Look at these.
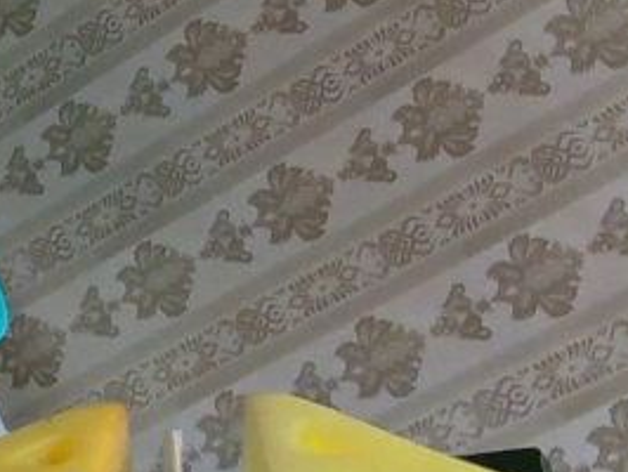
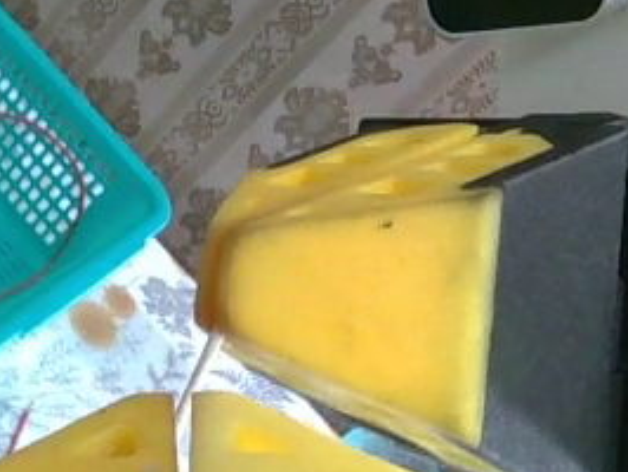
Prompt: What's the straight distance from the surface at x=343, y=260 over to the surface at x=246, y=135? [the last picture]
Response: About 68.0 centimeters.

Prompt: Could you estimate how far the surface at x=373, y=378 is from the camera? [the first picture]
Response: About 77.1 centimeters.

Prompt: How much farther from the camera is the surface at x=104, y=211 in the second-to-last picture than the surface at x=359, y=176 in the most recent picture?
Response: 63.9 centimeters.

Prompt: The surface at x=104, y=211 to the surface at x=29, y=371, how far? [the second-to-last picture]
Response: About 16.1 centimeters.

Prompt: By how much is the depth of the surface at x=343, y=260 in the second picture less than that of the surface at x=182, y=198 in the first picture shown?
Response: 64.8 centimeters.

